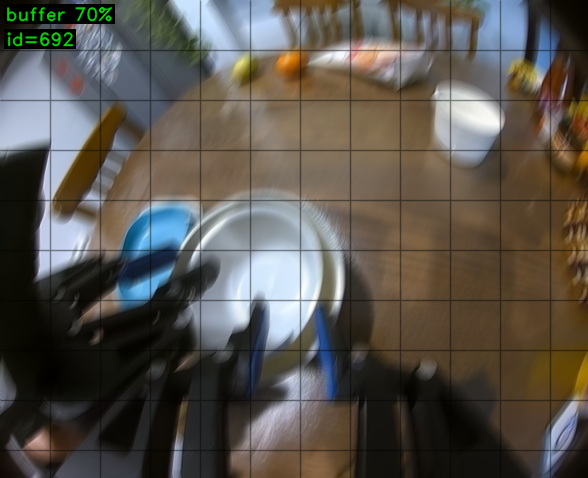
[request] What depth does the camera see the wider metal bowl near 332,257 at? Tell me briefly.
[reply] The camera is 13.9 centimeters from the wider metal bowl near 332,257.
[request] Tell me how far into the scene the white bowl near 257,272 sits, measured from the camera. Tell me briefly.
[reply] Somewhere near 18.6 centimeters.
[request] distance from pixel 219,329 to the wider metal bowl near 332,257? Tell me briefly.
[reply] My estimate is 10.5 centimeters.
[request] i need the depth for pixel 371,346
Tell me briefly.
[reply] It's 16.1 centimeters away.
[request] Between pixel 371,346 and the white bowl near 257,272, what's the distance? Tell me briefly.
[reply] It's about 11.1 centimeters.
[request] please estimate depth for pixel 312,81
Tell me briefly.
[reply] Estimated at 32.4 centimeters.
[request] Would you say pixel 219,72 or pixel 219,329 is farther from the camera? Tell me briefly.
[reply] It's pixel 219,72.
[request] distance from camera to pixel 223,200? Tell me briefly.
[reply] Maybe 26.4 centimeters.
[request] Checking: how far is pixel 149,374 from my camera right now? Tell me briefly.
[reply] Roughly 6.1 centimeters.
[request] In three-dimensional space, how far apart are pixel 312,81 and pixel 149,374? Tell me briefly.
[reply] 44.9 centimeters or so.
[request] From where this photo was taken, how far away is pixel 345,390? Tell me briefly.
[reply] I'd estimate 6.6 centimeters.
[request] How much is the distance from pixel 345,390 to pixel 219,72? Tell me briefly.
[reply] The distance is about 77.0 centimeters.
